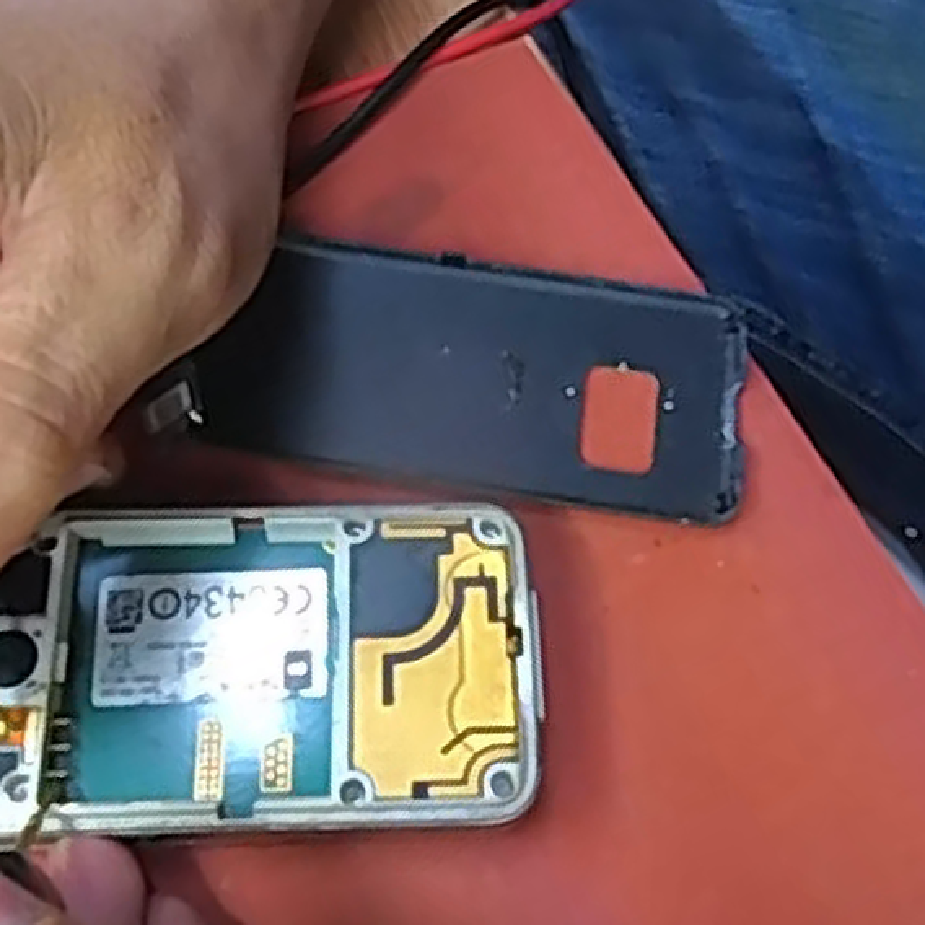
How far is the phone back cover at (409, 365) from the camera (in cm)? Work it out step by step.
Opposite edges: (155, 380), (745, 466)
True size ≈ 10.7 cm
Size in the image = √((745 − 155)² + (466 − 380)²) = 596 px
Focal length ≈ 1250 px
Distance from the camera = focal length × true size / size in the image = 1250 × 10.7 / 596 = 22.4 cm
